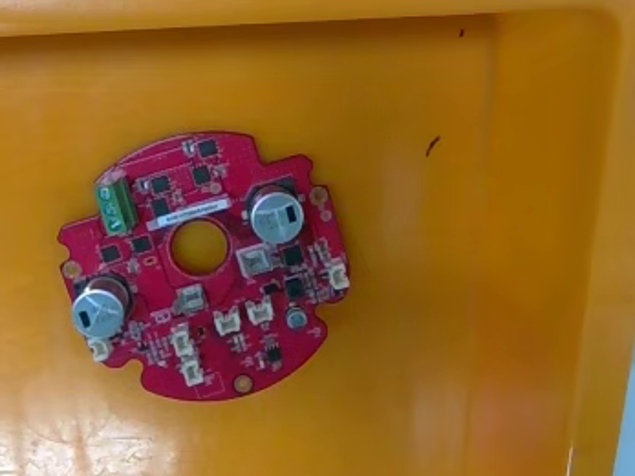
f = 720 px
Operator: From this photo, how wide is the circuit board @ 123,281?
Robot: 9 cm.
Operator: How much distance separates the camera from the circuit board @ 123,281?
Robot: 23 cm.
